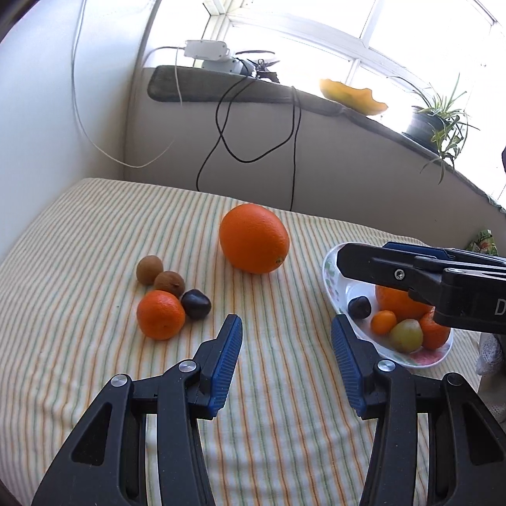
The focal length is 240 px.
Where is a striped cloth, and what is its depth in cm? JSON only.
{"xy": [288, 440], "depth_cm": 12.6}
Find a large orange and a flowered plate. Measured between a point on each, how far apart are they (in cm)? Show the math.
Large orange: at (253, 238), depth ≈ 20.9 cm
Flowered plate: at (342, 289), depth ≈ 24.4 cm
Difference across the image ≈ 10.0 cm
Depth difference = 24.4 − 20.9 = 3.5 cm
Total distance = √(difference across the image² + depth difference²) = √(10.0² + 3.5²) = 10.6 cm
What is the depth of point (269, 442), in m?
0.122
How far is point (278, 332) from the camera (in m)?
0.198
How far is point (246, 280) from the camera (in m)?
0.232
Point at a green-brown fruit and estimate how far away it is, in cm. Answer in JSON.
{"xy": [147, 269], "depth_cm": 18.3}
